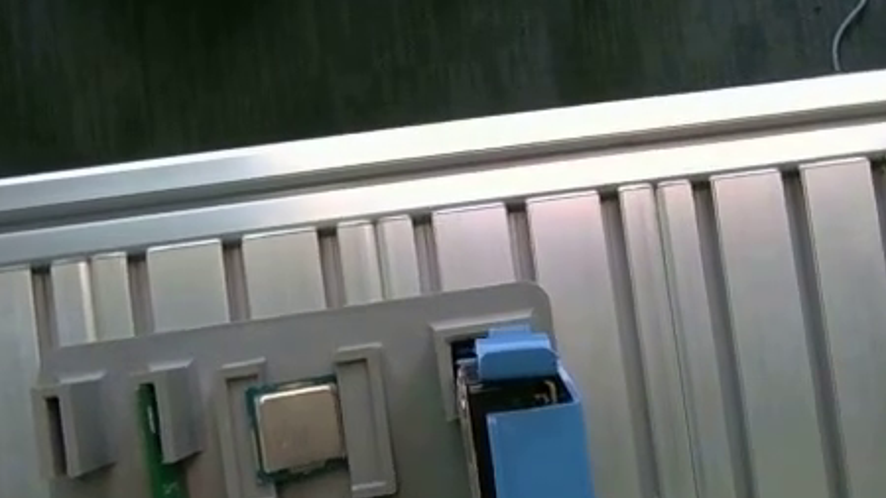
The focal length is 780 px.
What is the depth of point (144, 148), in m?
1.107
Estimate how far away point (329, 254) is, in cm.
32.6
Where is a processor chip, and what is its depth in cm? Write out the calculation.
Position in the image: (296, 422)
Endpoints: (291, 385), (304, 471)
Apparent size = sqrt((304 - 291)^2 + (471 - 385)^2) = 87 px
Physical size: about 3.4 cm
Distance = focal length * physical size / apparent size = 780 * 3.4 / 87 = 30.5 cm
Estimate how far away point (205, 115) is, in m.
1.115
